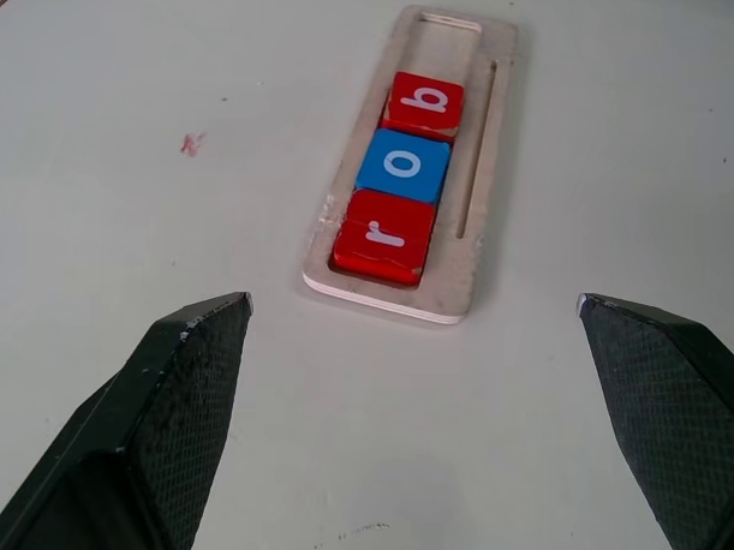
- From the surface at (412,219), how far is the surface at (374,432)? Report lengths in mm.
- 76 mm
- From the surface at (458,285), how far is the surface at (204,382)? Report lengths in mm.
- 109 mm
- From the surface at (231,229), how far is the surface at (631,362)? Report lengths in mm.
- 142 mm
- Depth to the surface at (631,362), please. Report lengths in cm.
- 8.3 cm
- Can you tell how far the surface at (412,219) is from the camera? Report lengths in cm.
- 17.4 cm
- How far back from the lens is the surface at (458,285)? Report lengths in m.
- 0.168 m
